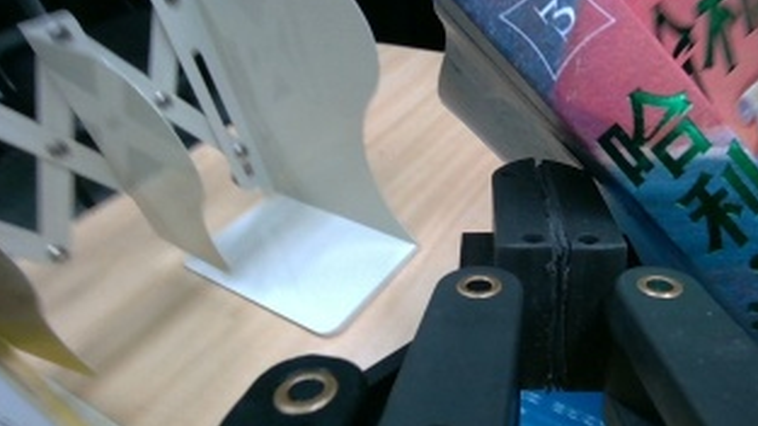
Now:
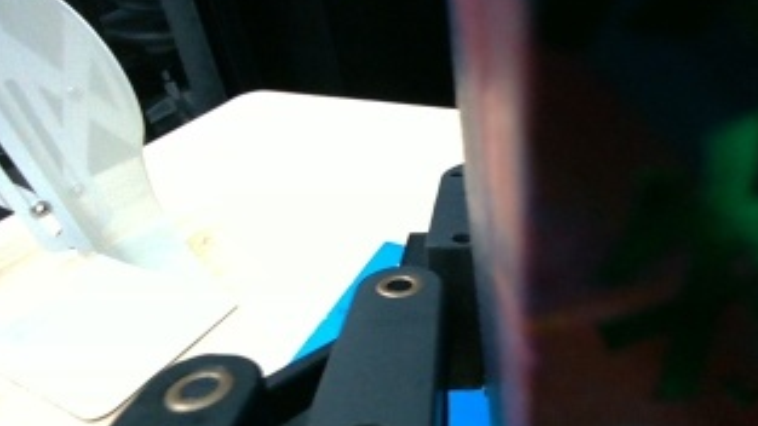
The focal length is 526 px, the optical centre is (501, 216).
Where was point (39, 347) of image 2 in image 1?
[256, 271]
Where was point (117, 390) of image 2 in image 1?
[335, 312]
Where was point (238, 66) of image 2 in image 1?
hidden
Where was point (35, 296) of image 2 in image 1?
[234, 227]
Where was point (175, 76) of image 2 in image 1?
hidden
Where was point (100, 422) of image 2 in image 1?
[328, 337]
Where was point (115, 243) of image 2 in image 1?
[299, 184]
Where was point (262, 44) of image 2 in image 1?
out of view
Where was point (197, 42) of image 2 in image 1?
out of view
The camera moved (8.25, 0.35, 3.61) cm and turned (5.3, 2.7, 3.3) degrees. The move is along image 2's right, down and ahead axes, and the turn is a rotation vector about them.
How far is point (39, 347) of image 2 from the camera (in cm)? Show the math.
Same point in image 1: (256, 271)
Lens distortion: small
With the camera's turn undone = (256, 271) rotated by (-5.3, -2.7, -3.3) degrees = (226, 338)
Shift in x = 226 - 39 = 187 px
Pixels from centre = 226 - 501 = -275 px
Depth = (focal length * move right - pixels from centre * move ahead) / shift = (526 * 8.25 - (-275) * 3.61) / 187 = (4339.5 - (-992.75)) / 187 = 5332.25 / 187 = 28.5 cm
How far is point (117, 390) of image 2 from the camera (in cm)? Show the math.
Same point in image 1: (335, 312)
Lens distortion: small
With the camera's turn undone = (335, 312) rotated by (-5.3, -2.7, -3.3) degrees = (311, 376)
Shift in x = 311 - 117 = 194 px
Pixels from centre = 311 - 501 = -190 px
Depth = (focal length * move right - pixels from centre * move ahead) / shift = (526 * 8.25 - (-190) * 3.61) / 194 = (4339.5 - (-685.9)) / 194 = 5025.4 / 194 = 25.9 cm
